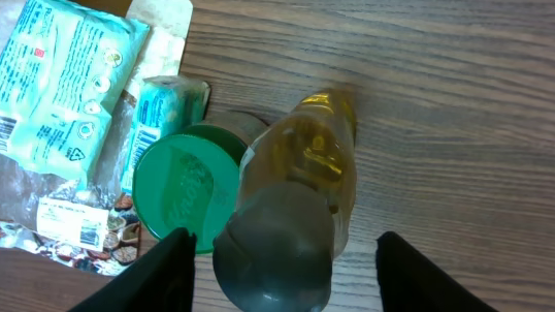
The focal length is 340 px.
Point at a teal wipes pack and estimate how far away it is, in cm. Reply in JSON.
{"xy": [70, 53], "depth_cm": 22.0}
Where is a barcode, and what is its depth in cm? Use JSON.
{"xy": [1, 124], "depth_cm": 21.9}
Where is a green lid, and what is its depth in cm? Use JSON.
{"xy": [187, 167], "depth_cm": 17.0}
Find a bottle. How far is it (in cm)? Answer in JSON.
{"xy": [281, 240], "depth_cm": 7.9}
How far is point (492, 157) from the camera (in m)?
0.223
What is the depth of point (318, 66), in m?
0.232
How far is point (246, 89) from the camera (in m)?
0.243
